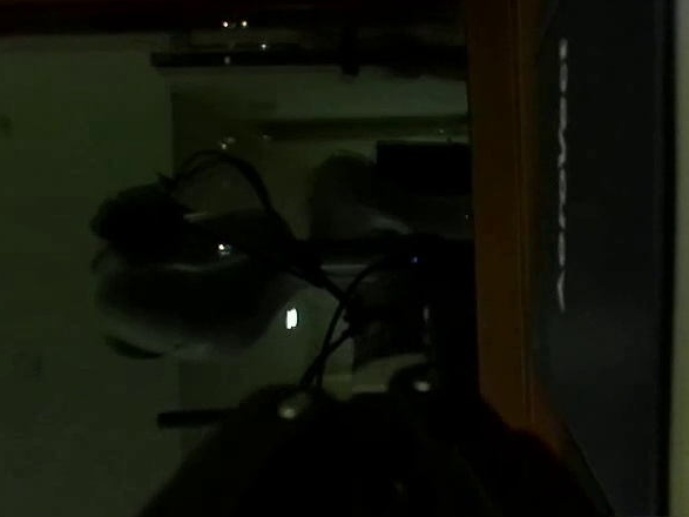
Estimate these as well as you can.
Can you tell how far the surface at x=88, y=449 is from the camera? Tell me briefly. Roughly 404.1 cm.
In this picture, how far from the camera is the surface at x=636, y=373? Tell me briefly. Approximately 13.9 cm.
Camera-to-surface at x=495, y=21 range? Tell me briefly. Depth: 38.9 cm.
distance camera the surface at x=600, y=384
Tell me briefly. About 17.2 cm from the camera.
